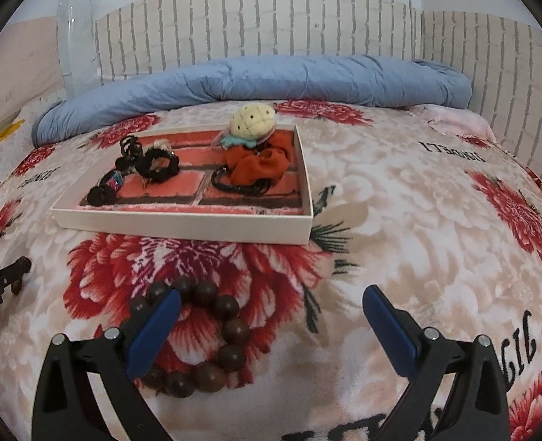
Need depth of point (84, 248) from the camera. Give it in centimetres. 18 cm.
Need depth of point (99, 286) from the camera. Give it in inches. 6 in.
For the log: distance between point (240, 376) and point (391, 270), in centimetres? 15 cm.
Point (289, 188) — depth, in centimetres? 26 cm.
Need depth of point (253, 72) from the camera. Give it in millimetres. 597 mm.
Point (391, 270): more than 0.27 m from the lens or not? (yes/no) No.
